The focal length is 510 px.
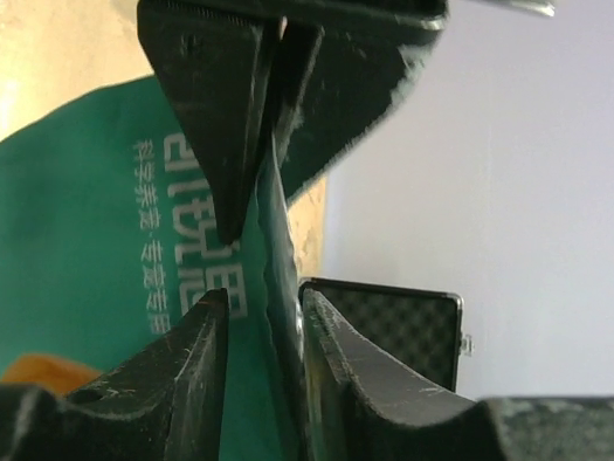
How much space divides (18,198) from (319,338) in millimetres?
116

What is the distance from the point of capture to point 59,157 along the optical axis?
16.1cm

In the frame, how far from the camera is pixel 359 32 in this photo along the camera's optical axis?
0.086 metres

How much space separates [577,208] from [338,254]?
33.2 cm

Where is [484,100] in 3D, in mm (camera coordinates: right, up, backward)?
(252, 186, -746)

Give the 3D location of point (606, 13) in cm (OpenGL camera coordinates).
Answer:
(38.6, 28.1, -68.6)

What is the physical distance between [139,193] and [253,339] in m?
0.058

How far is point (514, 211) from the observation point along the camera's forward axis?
703 millimetres

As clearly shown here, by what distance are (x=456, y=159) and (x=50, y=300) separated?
674 millimetres

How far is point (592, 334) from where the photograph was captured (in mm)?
639

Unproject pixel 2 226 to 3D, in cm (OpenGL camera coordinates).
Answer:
(-10.0, 0.1, -15.9)

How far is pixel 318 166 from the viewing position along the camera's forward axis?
0.112 m

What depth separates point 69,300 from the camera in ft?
0.514

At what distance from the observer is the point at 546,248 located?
0.676m

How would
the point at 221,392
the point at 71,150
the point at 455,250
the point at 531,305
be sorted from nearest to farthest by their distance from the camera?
the point at 221,392 → the point at 71,150 → the point at 531,305 → the point at 455,250

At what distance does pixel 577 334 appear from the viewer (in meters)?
0.646

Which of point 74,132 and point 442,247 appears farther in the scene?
point 442,247

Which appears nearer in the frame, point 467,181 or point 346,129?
point 346,129

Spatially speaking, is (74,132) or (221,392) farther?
(74,132)

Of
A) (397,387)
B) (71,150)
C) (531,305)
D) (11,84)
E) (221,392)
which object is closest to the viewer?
(397,387)

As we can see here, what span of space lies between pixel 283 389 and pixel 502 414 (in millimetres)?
113

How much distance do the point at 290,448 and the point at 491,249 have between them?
62.5 centimetres

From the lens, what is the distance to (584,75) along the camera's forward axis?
68.8 centimetres
